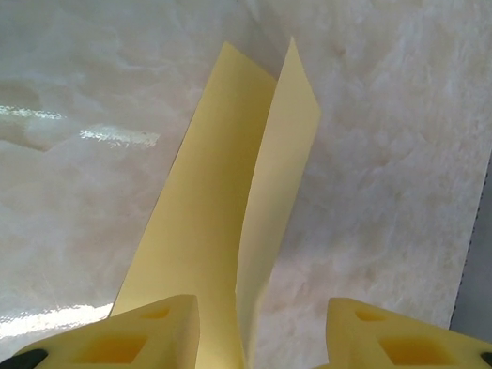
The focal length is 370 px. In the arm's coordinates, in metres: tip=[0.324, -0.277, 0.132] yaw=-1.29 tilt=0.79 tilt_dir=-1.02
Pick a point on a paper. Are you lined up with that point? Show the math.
Paper: at (211, 240)
Spot straight below the gripper: (92, 203)
Offset right in the picture ≈ 0.064 m
Offset up in the picture ≈ -0.036 m
Picture right, in the arm's axes = (cos(yaw), sin(yaw)) = (cos(-1.29), sin(-1.29)) = (0.277, -0.961)
Picture up, in the arm's axes = (-sin(yaw), cos(yaw)) = (0.961, 0.277)
Move = offset right · picture right + offset up · picture up = 0.064 · (0.277, -0.961) + (-0.036) · (0.961, 0.277) = (-0.017, -0.071) m
Target = tip + move = (0.324, -0.277) + (-0.017, -0.071) = (0.307, -0.348) m
Distance to move = √((-0.017)² + (-0.071)²) = 0.073 m
Lined up (within 0.02 m)? 0.073 ≥ 0.02, so no
